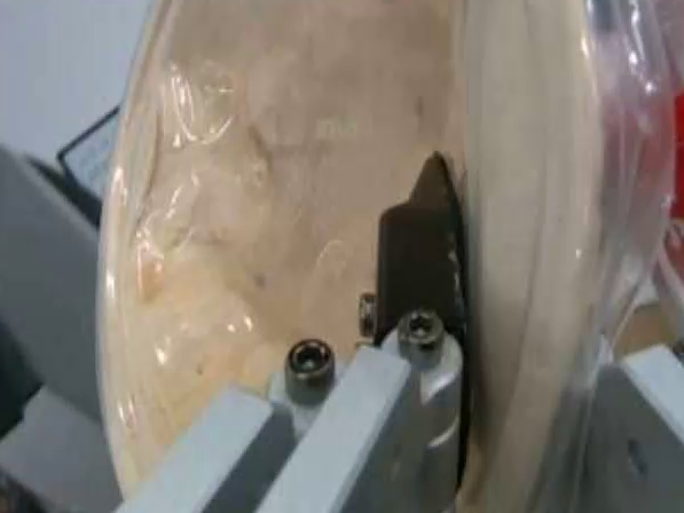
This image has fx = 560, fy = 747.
From where this photo was taken, how far away is the point at x=92, y=164? I need it in metres. Answer in a sentence.
It's 2.42 m away.
Of the point at x=97, y=476 and the point at x=18, y=195, which sits deeper in the scene? Answer in a sentence.
I'd go with the point at x=97, y=476.
What distance is the point at x=22, y=259 from the camera at? I need it in metres. Tell me briefly.
1.41 m or so.
How far is the point at x=22, y=259 away from the point at x=70, y=52? I need it in metres. Tell me briefly.
Roughly 1.58 m in a straight line.
